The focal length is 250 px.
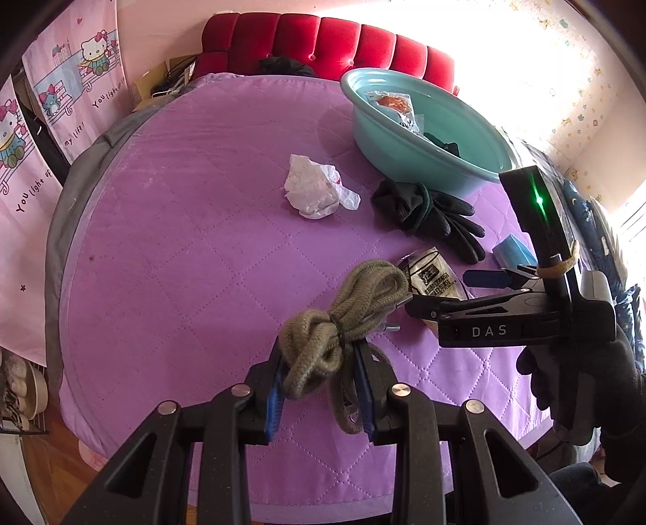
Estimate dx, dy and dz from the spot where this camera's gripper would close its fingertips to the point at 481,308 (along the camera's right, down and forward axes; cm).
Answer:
(10.6, -1.6, 0.5)

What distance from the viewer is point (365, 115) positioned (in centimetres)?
21.2

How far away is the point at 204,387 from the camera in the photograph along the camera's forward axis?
167mm

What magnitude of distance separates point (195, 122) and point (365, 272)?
34.8cm

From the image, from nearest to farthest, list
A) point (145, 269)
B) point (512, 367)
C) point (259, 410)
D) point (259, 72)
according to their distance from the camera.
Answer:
point (259, 410), point (145, 269), point (512, 367), point (259, 72)

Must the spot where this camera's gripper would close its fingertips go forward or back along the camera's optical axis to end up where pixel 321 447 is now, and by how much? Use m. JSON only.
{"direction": "forward", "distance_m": 0.033}

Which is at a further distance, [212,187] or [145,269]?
[212,187]

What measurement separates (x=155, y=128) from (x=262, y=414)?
40.9 centimetres

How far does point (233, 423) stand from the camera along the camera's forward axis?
0.196 feet

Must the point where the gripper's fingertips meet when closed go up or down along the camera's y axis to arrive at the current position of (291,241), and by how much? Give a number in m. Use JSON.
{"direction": "up", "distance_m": 0.071}

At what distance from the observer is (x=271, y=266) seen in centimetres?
21.9

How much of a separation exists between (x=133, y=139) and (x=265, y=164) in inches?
8.85

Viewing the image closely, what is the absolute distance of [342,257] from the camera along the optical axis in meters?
0.236

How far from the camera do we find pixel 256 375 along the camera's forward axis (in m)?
0.085

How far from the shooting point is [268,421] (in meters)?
0.067

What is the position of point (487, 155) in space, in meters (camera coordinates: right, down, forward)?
(0.267, -0.196, 0.289)

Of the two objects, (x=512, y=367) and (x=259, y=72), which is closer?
(x=512, y=367)

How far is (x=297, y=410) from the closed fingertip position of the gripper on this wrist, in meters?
0.082

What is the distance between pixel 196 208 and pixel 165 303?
0.338 ft

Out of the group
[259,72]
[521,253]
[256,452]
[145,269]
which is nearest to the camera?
[256,452]

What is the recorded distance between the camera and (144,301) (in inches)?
7.13

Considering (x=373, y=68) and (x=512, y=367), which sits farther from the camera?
(x=373, y=68)

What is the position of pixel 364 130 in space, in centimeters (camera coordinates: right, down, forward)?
(5.5, -17.8, 25.5)

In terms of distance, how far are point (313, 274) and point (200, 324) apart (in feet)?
0.357

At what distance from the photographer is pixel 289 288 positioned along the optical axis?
0.214 meters

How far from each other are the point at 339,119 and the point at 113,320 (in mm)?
409

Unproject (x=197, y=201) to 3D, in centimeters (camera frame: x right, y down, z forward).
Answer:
(-12.8, -8.2, 23.0)
